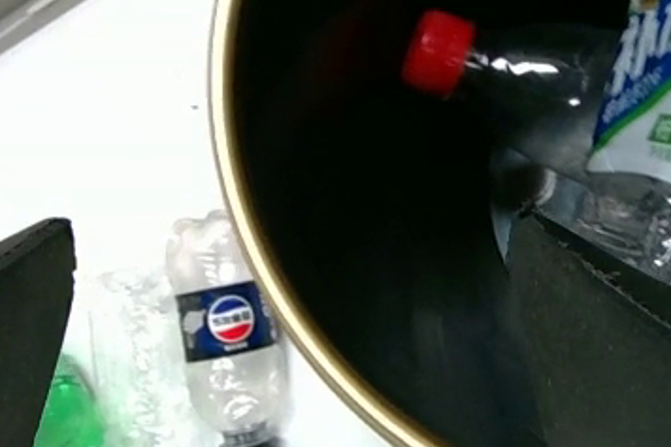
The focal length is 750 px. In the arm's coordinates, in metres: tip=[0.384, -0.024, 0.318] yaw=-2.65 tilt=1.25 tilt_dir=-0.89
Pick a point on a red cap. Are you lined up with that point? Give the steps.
Red cap: at (436, 57)
Going straight down, the gripper lands at: (580, 322)
Error right in the picture ~ -0.009 m
Error up in the picture ~ 0.085 m
Picture right, in the arm's axes = (cos(yaw), sin(yaw)) = (cos(-2.65), sin(-2.65)) = (-0.882, -0.472)
Picture up, in the arm's axes = (-sin(yaw), cos(yaw)) = (0.472, -0.882)
Move = error right * picture right + error up * picture up = -0.009 * (-0.882, -0.472) + 0.085 * (0.472, -0.882) = (0.048, -0.071) m
Goal = tip + move = (0.384, -0.024) + (0.048, -0.071) = (0.432, -0.095) m
Length of the move = sqrt(0.048**2 + (-0.071)**2) = 0.086 m
Lined up (within 0.02 m)? 0.086 >= 0.02, so no
